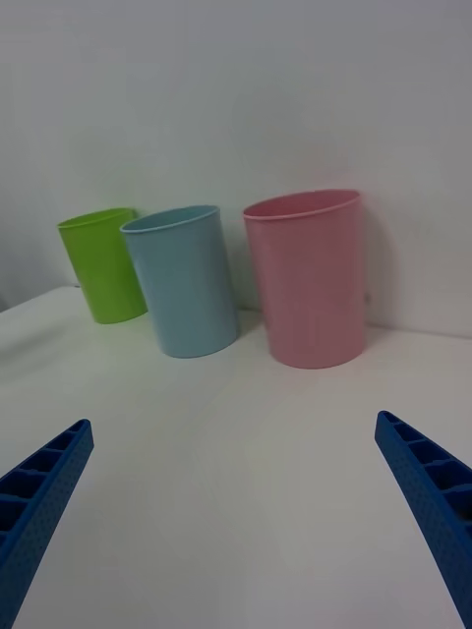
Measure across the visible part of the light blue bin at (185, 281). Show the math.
Physical span ≈ 14.2 cm
Edge pixels: (141, 291), (230, 275)
Span in pixels = √((230 − 141)² + (291 − 275)²) = 90 px
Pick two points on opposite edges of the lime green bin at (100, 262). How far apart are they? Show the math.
Physical span ≈ 24.3 cm
Edge pixels: (96, 212), (118, 322)
Span in pixels = √((118 − 96)² + (322 − 212)²) = 112 px
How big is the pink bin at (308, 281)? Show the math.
Physical span ≈ 25.3 cm
Edge pixels: (299, 192), (332, 366)
Span in pixels = √((332 − 299)² + (366 − 192)²) = 177 px
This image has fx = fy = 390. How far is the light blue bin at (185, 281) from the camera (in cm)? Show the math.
Distance = focal length × physical span / span in pixels = 390 × 14.2 / 90 = 61.5 cm
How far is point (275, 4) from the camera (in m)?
0.455
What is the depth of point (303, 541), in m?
0.328
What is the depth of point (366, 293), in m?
0.584
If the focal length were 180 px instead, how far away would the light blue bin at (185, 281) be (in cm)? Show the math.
Distance = focal length × physical span / span in pixels = 180 × 14.2 / 90 = 28.4 cm
